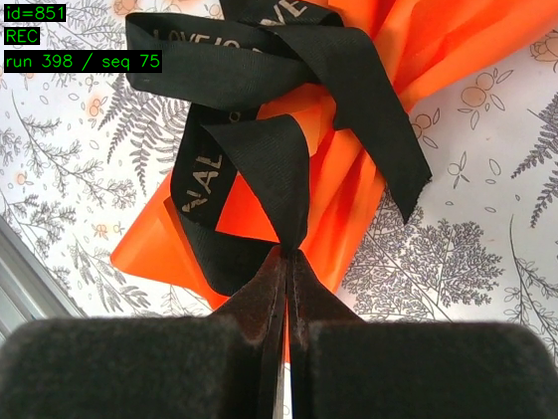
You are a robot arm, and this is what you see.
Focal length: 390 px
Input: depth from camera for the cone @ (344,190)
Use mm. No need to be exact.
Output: ~195 mm
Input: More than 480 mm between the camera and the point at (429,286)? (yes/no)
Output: No
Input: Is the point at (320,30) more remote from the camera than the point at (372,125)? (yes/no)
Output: No
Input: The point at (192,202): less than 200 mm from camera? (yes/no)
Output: Yes
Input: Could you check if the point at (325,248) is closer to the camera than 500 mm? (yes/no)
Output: Yes
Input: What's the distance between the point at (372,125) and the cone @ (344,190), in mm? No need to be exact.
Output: ~36 mm
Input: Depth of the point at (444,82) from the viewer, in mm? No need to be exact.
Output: ~174 mm
